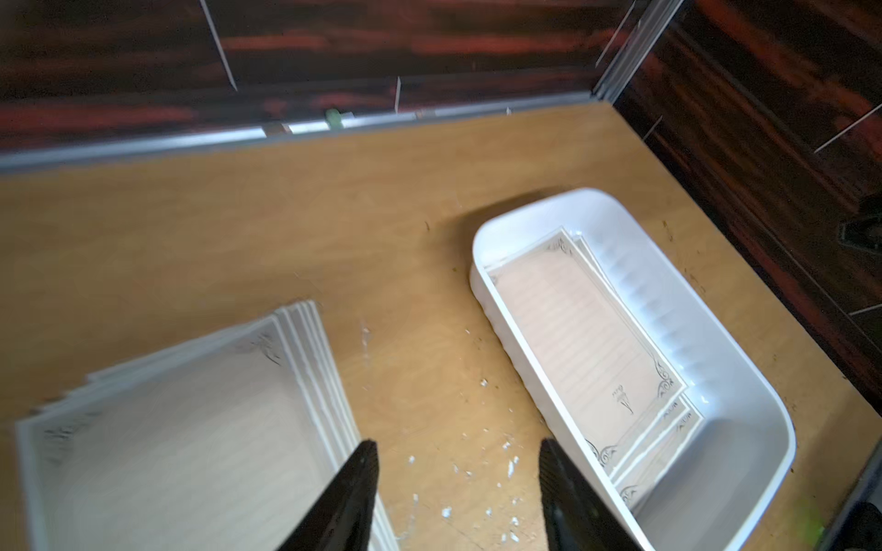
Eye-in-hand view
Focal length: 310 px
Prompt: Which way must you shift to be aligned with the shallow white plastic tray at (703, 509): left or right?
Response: Right for the shallow white plastic tray at (703, 509).

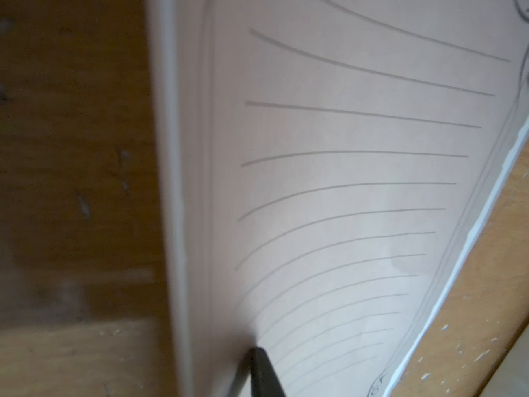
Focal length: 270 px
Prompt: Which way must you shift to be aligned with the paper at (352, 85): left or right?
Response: Right for the paper at (352, 85).

